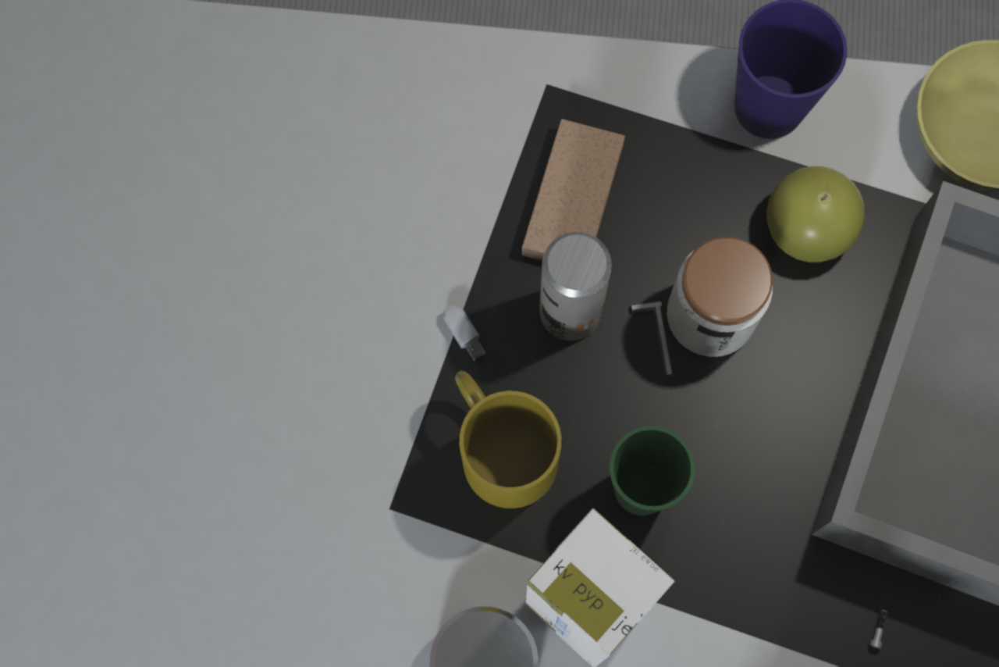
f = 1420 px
Input: Of the can at (574, 285) and the cup at (786, 64), which has the smaller depth? Reply in plain English.
Output: Of the two, the can at (574, 285) and the cup at (786, 64), the one nearest the camera is the can.
Input: How far are the mug at (508, 445) and the can at (574, 285) from each other? Reply in plain English.
Output: Measured in 3D, the distance from the mug at (508, 445) to the can at (574, 285) is 171 mm.
Input: Estimate the distance between the camera and point (921, 502). Reply in plain English.
Output: The scene depth at point (921, 502) is 1168 mm.
